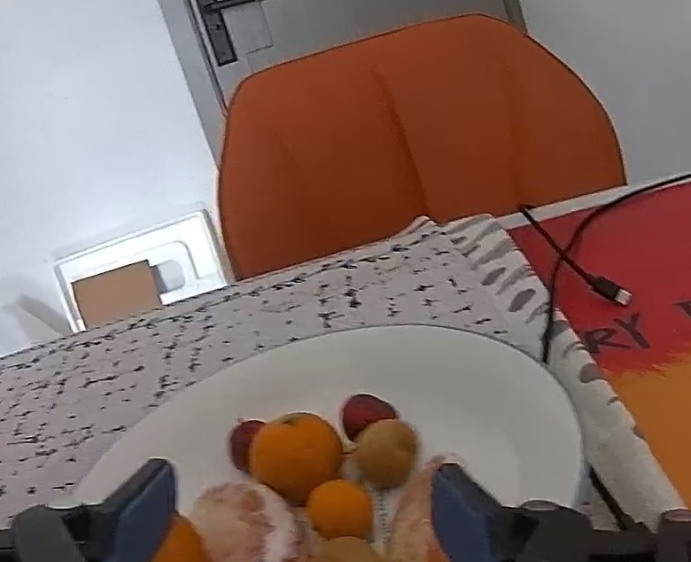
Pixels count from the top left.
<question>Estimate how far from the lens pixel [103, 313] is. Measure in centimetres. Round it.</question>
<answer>about 175 cm</answer>
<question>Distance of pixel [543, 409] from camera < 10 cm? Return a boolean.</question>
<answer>false</answer>
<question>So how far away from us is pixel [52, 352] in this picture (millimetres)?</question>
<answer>about 525 mm</answer>
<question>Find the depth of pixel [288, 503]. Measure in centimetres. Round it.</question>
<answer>about 26 cm</answer>
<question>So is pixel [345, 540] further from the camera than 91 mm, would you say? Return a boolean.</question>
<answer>true</answer>
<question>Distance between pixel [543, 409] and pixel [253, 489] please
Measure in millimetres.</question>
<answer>about 116 mm</answer>
